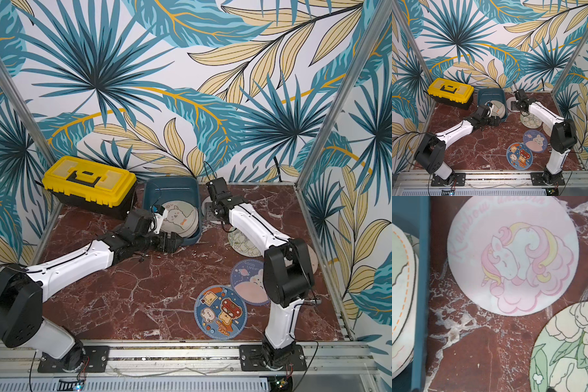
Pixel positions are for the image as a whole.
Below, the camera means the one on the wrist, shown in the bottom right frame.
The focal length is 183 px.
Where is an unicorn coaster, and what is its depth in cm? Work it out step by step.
Position in the image: (513, 249)
Edges: (454, 278), (571, 220)
Apparent size = √((571 − 454)² + (278 − 220)²) = 131 px
Real size ≈ 18.3 cm
Depth = focal length × real size / apparent size = 183 × 18.3 / 131 = 25.6 cm
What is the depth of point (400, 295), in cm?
20.2
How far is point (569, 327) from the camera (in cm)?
23.5
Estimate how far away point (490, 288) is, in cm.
24.3
